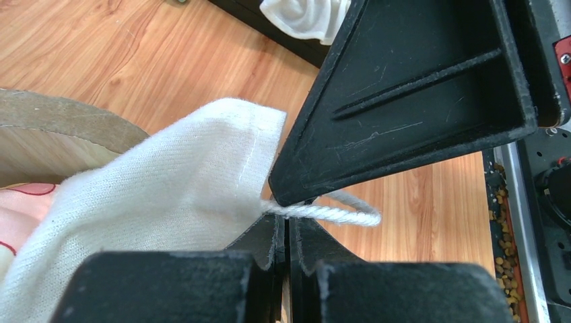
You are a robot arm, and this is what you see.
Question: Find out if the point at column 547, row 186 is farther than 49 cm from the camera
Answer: No

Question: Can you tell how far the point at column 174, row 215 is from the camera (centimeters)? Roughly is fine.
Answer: The point at column 174, row 215 sits about 10 cm away.

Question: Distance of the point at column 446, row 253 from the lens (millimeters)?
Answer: Looks like 247 mm.

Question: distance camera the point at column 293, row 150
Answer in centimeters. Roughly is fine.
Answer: The camera is 10 cm from the point at column 293, row 150.

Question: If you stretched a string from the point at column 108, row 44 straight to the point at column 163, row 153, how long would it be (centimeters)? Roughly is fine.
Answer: Approximately 26 cm.

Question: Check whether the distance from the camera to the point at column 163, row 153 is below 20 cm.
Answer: Yes

